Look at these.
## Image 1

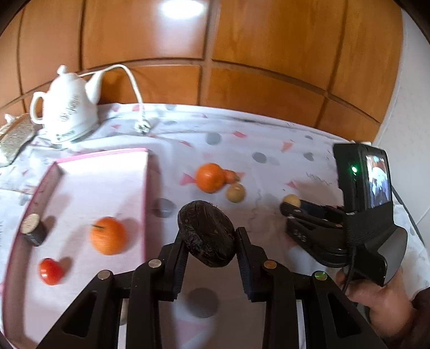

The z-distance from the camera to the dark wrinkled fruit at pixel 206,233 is 96 millimetres.
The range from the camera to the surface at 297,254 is 178 millimetres.
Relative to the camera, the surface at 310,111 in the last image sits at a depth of 460 millimetres.
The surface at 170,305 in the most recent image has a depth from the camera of 117 millimetres.
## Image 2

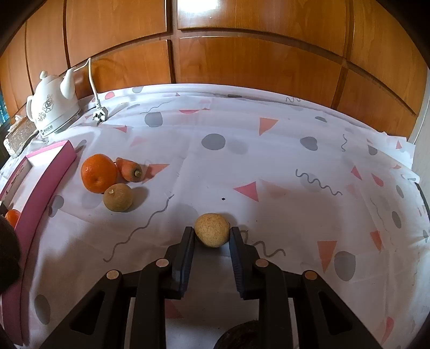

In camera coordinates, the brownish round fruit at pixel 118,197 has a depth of 124 millimetres.
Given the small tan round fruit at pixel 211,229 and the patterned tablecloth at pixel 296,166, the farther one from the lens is the patterned tablecloth.
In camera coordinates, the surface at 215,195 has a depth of 152 millimetres.
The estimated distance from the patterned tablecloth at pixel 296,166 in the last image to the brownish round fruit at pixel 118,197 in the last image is 192 millimetres.
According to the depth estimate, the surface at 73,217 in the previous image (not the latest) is 162 millimetres from the camera.
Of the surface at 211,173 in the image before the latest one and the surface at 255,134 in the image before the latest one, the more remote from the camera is the surface at 255,134 in the image before the latest one.
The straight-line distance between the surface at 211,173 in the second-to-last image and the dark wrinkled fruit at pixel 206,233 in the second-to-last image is 131 millimetres.
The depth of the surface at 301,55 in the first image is 349 millimetres.
